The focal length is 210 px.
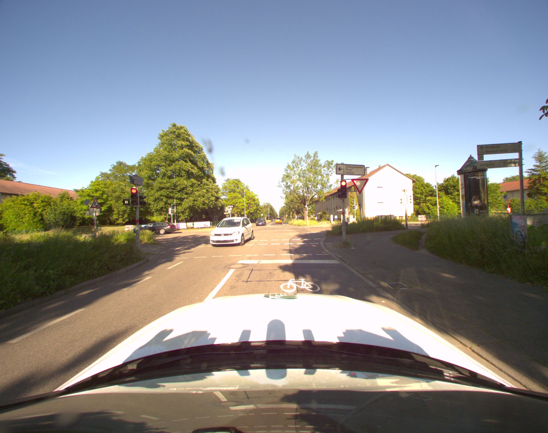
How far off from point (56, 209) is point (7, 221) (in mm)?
5328

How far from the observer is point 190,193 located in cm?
3027

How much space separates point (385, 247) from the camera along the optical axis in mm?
8418

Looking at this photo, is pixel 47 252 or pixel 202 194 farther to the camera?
pixel 202 194

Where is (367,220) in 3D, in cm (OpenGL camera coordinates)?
(653, -38, -1497)

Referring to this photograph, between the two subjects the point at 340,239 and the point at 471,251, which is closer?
the point at 471,251

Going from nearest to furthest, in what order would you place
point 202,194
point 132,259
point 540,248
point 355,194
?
point 540,248 < point 132,259 < point 202,194 < point 355,194

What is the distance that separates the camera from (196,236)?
61.9 feet

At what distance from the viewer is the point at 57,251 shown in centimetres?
544

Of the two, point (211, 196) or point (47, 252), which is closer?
point (47, 252)

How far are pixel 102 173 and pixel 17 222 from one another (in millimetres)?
17412

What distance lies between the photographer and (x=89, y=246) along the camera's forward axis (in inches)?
241

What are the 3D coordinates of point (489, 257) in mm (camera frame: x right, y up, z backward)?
(5185, -1022, -5016)

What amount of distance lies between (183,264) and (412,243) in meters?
8.72

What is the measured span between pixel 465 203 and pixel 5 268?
2328 centimetres

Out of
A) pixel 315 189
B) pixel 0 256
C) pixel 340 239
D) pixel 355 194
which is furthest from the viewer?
pixel 355 194

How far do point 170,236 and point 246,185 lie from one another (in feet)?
124

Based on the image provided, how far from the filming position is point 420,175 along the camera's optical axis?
76739 millimetres

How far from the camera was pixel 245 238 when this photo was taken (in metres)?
12.0

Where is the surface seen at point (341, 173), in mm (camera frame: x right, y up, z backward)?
(3008, 1938, -9692)

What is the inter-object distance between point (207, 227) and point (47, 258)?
1114 inches

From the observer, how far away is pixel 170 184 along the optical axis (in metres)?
29.2

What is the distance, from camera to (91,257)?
5797 millimetres
